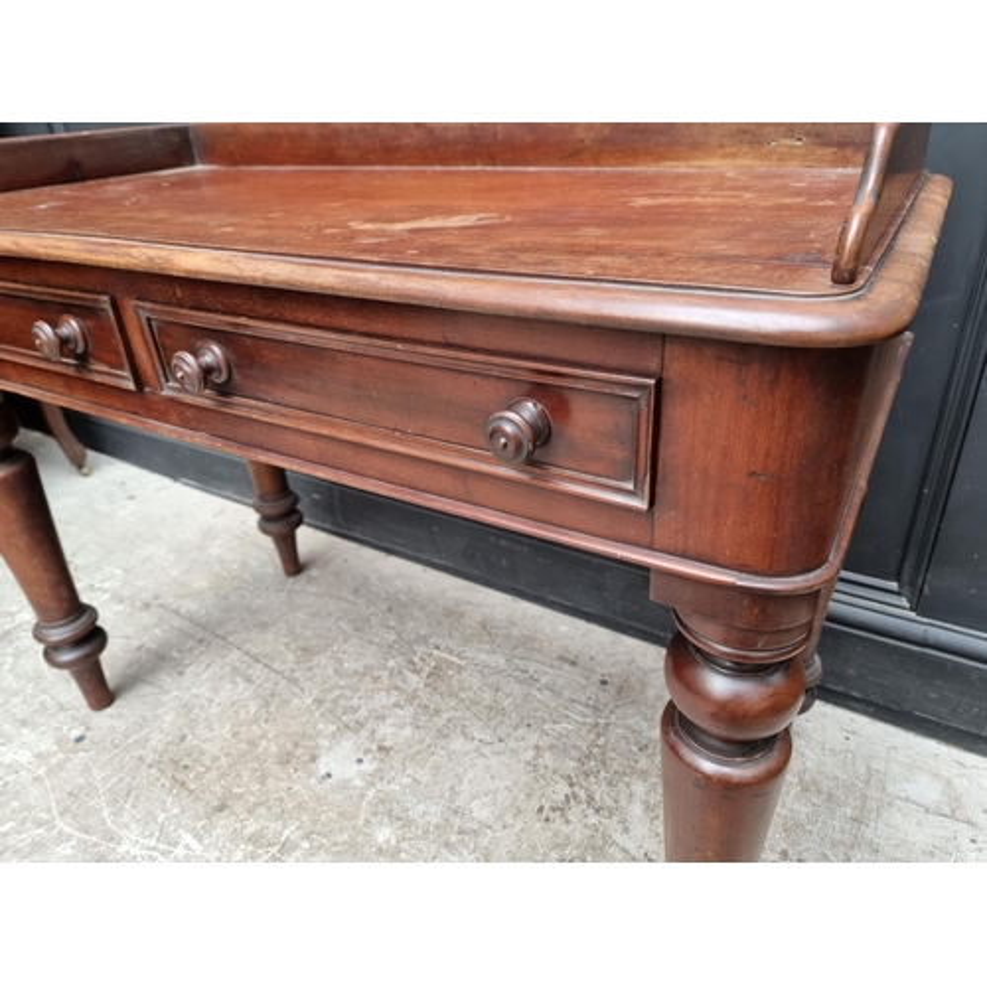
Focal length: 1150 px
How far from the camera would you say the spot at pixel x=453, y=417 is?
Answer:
858 mm.
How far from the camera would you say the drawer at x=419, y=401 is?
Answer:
868 mm.
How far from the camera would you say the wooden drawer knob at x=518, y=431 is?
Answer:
811 mm.
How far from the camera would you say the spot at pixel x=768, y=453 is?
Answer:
745 mm.
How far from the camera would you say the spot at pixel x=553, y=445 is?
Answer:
824 mm.
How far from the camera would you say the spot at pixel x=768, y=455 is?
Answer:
746 mm.
